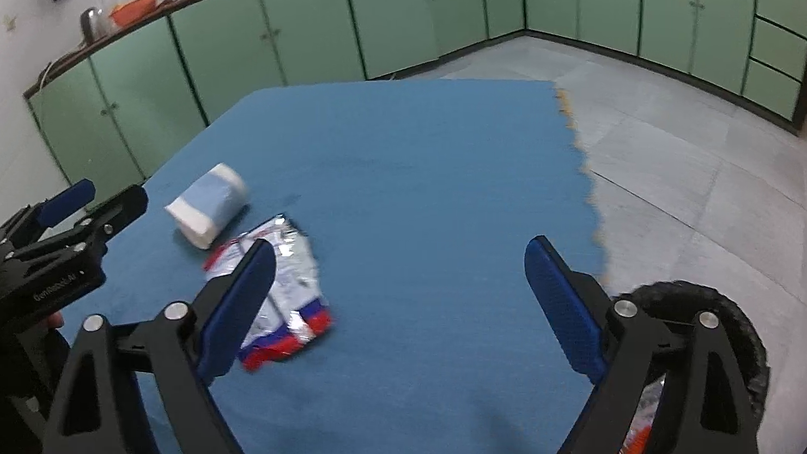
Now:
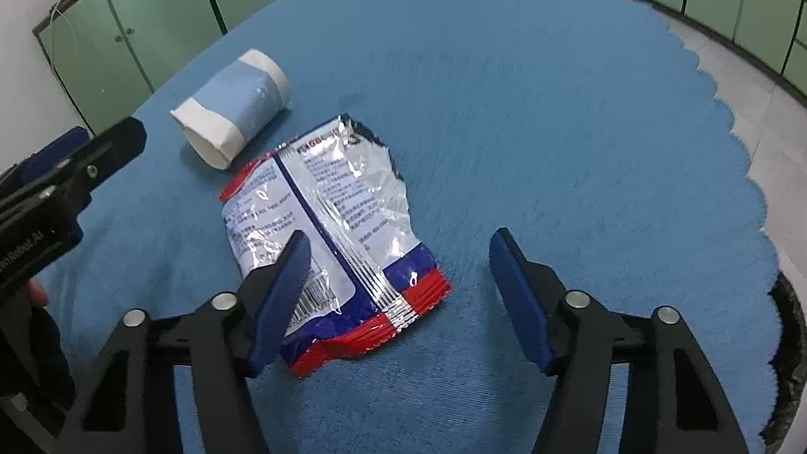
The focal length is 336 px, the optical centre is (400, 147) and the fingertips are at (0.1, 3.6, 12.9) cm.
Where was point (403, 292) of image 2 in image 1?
[308, 322]
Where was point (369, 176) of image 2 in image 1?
[295, 255]
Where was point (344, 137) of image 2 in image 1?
[282, 229]
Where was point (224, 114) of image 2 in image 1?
[204, 211]
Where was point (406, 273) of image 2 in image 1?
[311, 312]
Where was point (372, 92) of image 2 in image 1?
[306, 193]
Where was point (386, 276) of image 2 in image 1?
[299, 313]
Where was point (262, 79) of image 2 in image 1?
[228, 187]
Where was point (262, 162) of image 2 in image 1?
[230, 245]
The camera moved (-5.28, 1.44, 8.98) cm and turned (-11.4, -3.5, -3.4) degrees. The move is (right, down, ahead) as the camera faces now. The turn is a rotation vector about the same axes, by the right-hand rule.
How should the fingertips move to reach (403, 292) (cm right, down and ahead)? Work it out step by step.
Same point in image 1: (308, 322)
Lens distortion: too large to triangulate
Depth by eye ≈ 11.1 cm
Right of the camera ≈ 0.1 cm
Down from the camera ≈ 5.1 cm
Offset = (right, down, depth) - fingertips = (0.1, 5.1, 11.1) - (0.1, 3.6, 12.9) = (0.0, 1.5, -1.8) cm
Would the fingertips close on that exact spot? yes
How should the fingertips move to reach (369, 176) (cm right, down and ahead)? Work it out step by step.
Same point in image 1: (295, 255)
Lens distortion: too large to triangulate
Depth by eye ≈ 15.4 cm
Right of the camera = (x - centre x) × depth / focal length = (369 - 400) × 15.4 / 336 = -1.4 cm
Down from the camera = (y - centre y) × depth / focal length = (176 - 147) × 15.4 / 336 = 1.3 cm
Offset = (right, down, depth) - fingertips = (-1.4, 1.3, 15.4) - (0.1, 3.6, 12.9) = (-1.5, -2.3, 2.5) cm
Would the fingertips close on that exact spot? no
